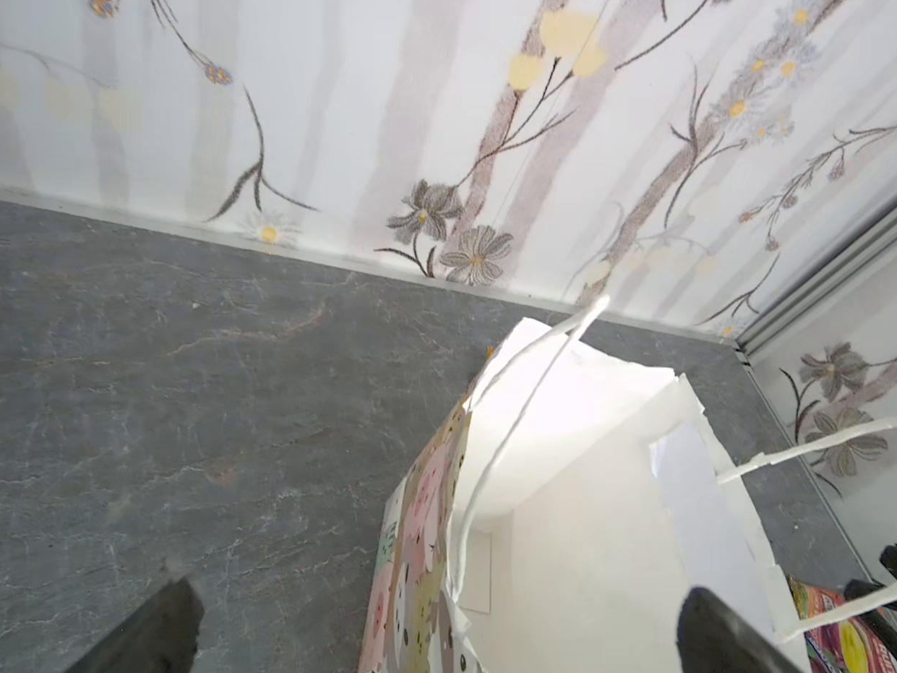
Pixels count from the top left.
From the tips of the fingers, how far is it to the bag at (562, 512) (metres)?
0.305
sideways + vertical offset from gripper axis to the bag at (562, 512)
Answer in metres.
right 0.100; down 0.196
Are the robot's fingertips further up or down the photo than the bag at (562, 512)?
down
